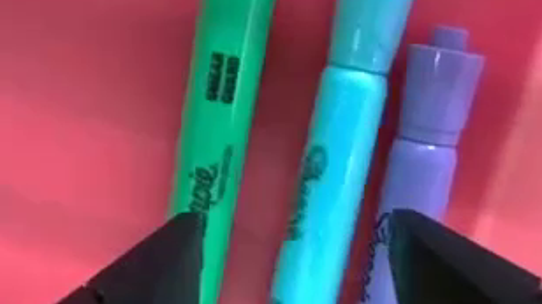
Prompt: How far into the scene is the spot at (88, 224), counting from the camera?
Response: 6.5 inches

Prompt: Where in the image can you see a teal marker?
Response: (317, 250)

